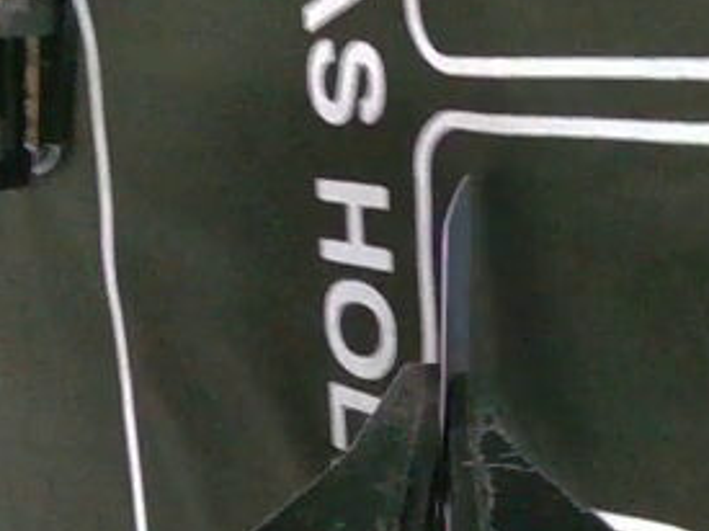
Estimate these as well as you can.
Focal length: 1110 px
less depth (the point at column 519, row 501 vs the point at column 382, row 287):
point at column 519, row 501
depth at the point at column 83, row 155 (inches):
13
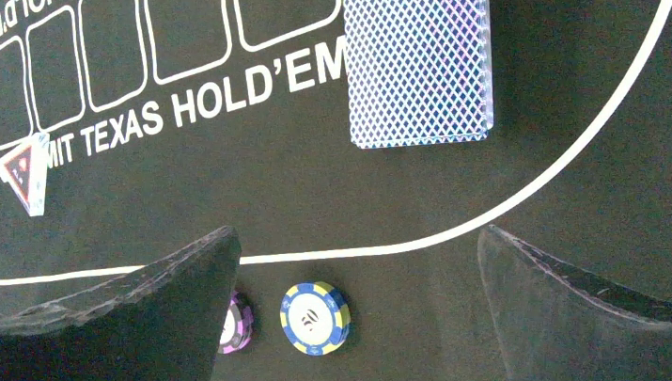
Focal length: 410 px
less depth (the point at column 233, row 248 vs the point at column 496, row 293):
point at column 496, row 293
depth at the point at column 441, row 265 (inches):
8
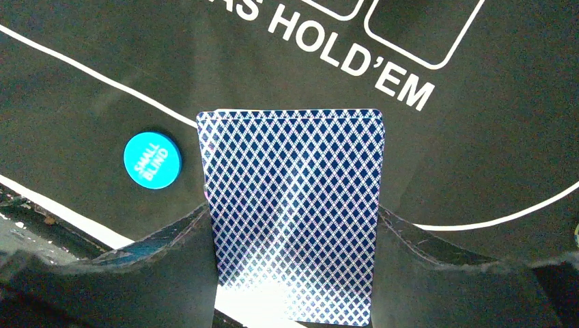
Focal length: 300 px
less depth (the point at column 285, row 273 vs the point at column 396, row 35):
point at column 285, row 273
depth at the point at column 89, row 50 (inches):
10
